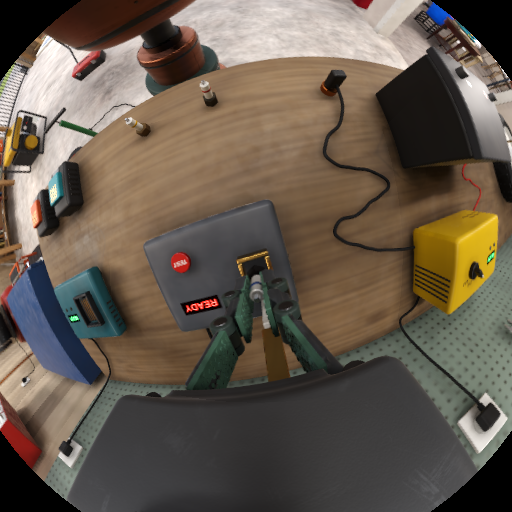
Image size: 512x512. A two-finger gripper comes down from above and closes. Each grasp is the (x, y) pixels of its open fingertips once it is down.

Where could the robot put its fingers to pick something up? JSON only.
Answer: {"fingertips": [[197, 97], [218, 88]]}

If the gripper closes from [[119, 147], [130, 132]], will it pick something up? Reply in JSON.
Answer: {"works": false, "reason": "misses"}

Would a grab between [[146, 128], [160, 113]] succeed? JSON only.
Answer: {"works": false, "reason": "misses"}

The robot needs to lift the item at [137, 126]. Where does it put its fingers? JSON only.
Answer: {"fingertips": [[130, 134], [143, 118]]}

